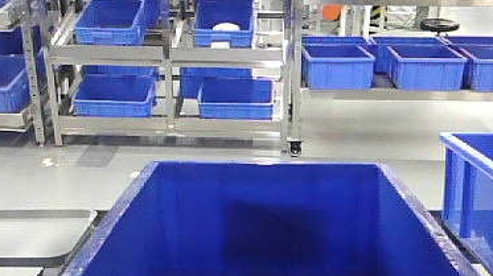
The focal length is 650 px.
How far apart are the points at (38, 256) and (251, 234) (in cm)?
34.1
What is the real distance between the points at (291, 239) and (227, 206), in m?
0.108
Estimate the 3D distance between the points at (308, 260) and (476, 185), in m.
0.298
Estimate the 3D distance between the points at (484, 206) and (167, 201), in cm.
48.5
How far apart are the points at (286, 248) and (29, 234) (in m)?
0.477
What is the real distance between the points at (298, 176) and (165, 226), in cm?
21.3
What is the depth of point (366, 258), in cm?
97.5
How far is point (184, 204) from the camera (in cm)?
96.9
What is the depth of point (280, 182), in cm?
95.9
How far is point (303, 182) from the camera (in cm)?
95.9
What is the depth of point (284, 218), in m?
0.973
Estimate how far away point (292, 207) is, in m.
0.967
